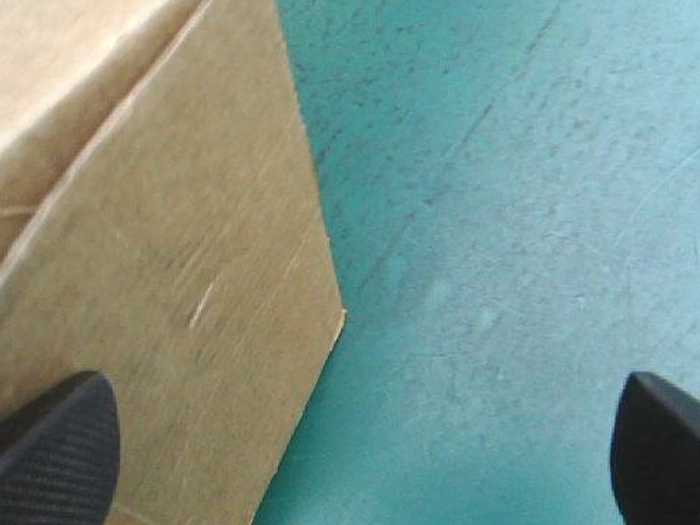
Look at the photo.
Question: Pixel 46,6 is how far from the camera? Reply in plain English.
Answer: It's about 10.5 centimetres away.

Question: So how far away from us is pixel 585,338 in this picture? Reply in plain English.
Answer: I'd estimate 26.9 centimetres.

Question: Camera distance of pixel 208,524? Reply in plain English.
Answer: Estimated at 22.2 centimetres.

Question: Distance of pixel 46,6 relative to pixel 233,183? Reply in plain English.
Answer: Somewhere around 4.9 centimetres.

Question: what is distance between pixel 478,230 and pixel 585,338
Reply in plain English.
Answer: Around 5.9 centimetres.

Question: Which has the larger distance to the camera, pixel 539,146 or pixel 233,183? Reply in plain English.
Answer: Pixel 539,146.

